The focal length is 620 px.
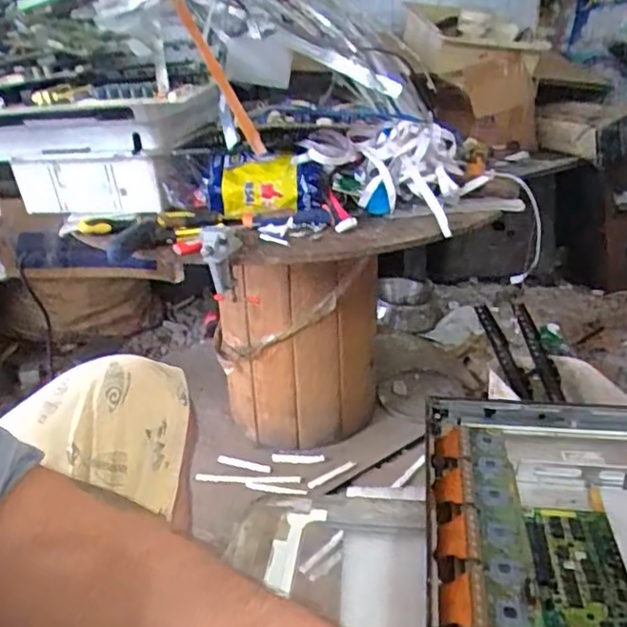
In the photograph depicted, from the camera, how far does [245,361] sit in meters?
1.093

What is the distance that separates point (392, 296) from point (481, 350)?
0.375 meters

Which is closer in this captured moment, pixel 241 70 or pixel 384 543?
pixel 384 543

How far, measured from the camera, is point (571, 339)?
4.983ft

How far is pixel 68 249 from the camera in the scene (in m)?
1.342

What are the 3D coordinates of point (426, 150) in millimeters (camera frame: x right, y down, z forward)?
(157, -226, 850)

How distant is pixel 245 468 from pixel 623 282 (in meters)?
1.541

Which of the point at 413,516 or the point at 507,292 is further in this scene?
the point at 507,292

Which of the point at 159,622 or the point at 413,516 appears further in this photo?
the point at 413,516

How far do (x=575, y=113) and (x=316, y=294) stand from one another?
1241 millimetres

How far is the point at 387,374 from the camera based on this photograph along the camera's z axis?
1.351m

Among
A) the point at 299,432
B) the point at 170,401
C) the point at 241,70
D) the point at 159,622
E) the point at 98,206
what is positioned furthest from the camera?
the point at 299,432

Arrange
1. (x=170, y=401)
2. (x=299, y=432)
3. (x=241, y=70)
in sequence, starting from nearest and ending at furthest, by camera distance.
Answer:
(x=170, y=401), (x=241, y=70), (x=299, y=432)

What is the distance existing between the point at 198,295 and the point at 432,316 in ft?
2.182

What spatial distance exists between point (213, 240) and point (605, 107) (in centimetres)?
146.6

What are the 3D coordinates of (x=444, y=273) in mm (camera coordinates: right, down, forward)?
(395, -122, 1853)

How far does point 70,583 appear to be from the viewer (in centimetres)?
28.3

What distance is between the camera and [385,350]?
1.428 m

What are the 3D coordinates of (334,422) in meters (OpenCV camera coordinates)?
(0.040, 0.201, 1.137)

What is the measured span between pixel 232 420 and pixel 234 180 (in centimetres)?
52.4

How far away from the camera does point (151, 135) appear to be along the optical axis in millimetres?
845

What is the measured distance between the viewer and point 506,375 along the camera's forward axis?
3.557ft

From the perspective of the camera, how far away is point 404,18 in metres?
1.678
